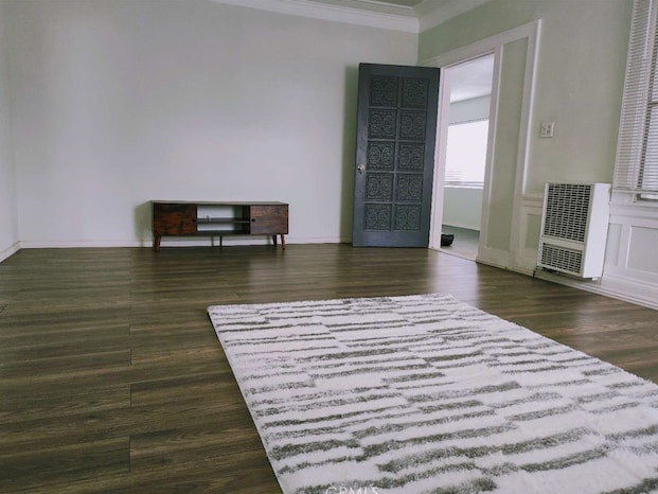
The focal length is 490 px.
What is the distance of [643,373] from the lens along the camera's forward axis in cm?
211

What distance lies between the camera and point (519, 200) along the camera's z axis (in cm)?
440

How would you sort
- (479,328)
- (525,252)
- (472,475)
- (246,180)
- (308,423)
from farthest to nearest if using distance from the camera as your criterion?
(246,180) > (525,252) > (479,328) > (308,423) > (472,475)

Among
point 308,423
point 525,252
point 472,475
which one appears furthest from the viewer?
point 525,252

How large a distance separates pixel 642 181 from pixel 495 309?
140cm

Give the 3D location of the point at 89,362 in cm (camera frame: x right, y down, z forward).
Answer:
(-103, 49, 209)

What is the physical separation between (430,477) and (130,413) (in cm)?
101

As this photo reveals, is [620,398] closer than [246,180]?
Yes

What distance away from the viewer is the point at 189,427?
5.16ft

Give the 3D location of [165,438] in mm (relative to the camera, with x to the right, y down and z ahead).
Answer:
(-505, 592, 1506)

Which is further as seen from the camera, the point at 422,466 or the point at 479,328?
the point at 479,328

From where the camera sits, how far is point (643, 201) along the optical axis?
336cm

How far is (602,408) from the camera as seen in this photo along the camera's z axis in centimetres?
174

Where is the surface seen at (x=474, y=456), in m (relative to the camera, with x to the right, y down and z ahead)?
(0.43, 0.61, 1.42)

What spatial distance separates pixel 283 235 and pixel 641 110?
11.5 feet

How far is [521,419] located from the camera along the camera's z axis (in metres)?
1.65

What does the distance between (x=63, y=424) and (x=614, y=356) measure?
7.63 feet

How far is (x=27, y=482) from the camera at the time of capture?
4.17 ft

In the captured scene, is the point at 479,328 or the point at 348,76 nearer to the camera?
the point at 479,328

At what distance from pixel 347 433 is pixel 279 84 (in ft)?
15.5

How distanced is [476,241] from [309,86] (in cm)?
324

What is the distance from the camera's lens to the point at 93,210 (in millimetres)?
5064

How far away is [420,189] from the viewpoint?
5.73 metres
